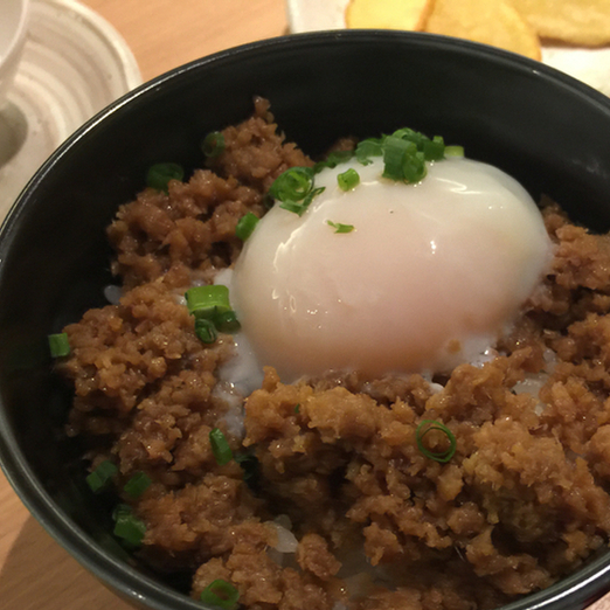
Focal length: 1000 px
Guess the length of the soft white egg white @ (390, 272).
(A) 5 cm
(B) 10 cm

A

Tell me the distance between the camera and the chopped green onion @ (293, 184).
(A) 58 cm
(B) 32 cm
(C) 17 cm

C

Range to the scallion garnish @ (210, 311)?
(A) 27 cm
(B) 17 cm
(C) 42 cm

B

